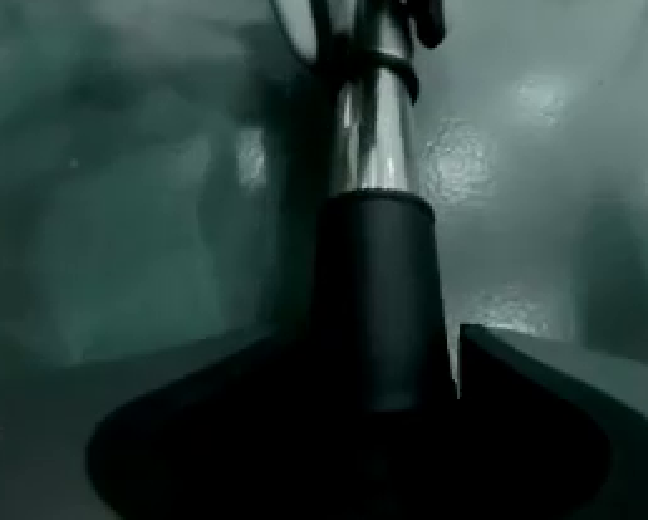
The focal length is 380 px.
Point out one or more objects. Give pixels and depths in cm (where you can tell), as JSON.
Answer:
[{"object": "wand", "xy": [367, 106], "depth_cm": 14.2}, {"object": "nozzle", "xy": [395, 267]}, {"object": "floor", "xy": [641, 119], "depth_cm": 21.3}]

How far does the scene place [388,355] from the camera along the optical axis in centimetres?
10.0

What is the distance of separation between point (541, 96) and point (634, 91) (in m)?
0.100

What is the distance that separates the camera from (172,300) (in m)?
0.178

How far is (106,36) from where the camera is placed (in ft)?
0.766

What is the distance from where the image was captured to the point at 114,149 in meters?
0.202

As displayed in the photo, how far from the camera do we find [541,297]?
0.568 feet

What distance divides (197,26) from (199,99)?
73 mm

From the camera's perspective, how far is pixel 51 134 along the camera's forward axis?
0.206 meters

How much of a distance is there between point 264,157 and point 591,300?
189 millimetres

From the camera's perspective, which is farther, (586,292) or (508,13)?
(508,13)

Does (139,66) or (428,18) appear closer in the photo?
(428,18)

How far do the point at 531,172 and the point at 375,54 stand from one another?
12.0 cm

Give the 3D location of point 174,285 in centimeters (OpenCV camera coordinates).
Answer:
(-6.9, 1.3, 18.0)

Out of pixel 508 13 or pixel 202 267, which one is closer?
pixel 202 267

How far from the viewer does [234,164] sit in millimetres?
200

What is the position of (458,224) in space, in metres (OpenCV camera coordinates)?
(0.069, -0.016, 0.189)

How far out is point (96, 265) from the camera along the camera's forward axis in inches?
7.15
